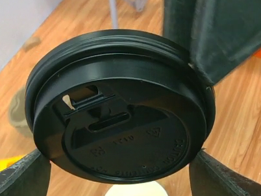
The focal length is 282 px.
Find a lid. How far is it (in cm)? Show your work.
Pixel: (122, 124)
Endpoints: (24, 106), (215, 106)
Size in pixels = 215 - 24 = 191 px
Real size ≈ 8.0 cm
Distance = focal length × real size / size in pixels = 282 × 8.0 / 191 = 11.8 cm
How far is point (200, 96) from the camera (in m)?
0.11
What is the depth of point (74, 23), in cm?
77.9
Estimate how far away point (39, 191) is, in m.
0.12
